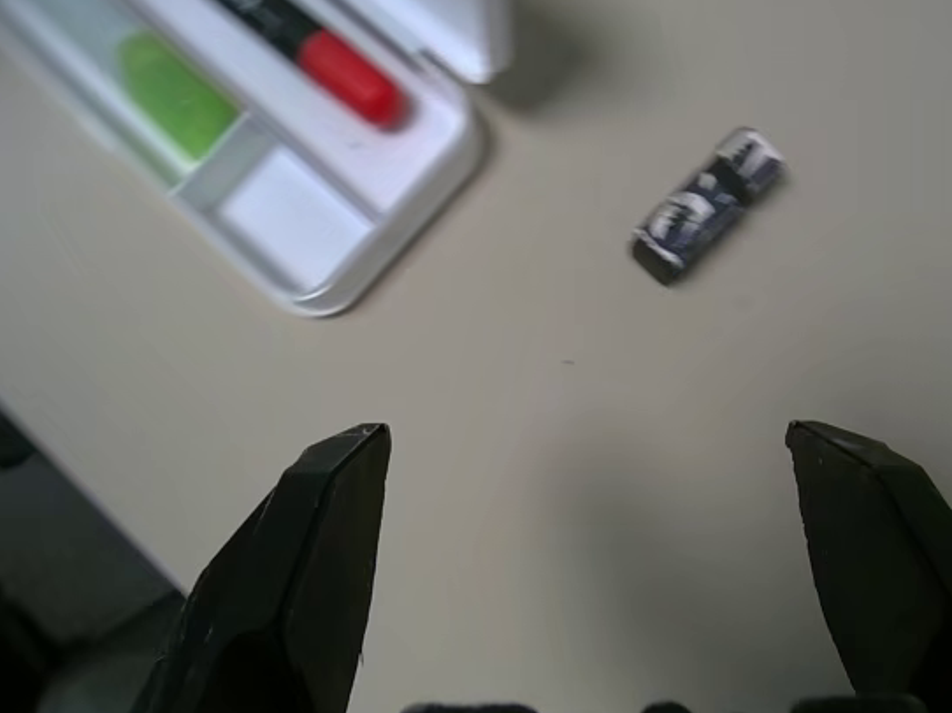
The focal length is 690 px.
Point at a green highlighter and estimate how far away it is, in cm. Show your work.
Position in the image: (165, 85)
Edges: (122, 42), (218, 137)
Size in the image = √((218 - 122)² + (137 - 42)²) = 135 px
Physical size ≈ 4.2 cm
Distance from the camera = focal length × physical size / size in the image = 690 × 4.2 / 135 = 21.5 cm
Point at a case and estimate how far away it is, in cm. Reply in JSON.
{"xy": [310, 194], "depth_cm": 22.4}
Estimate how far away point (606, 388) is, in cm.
20.8
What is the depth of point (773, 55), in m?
0.214
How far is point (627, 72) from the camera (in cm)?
22.3
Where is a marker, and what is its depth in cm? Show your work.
Position in the image: (322, 53)
Edges: (295, 62), (322, 28)
Size in the image = √((322 - 295)² + (62 - 28)²) = 43 px
Physical size ≈ 1.4 cm
Distance from the camera = focal length × physical size / size in the image = 690 × 1.4 / 43 = 22.5 cm
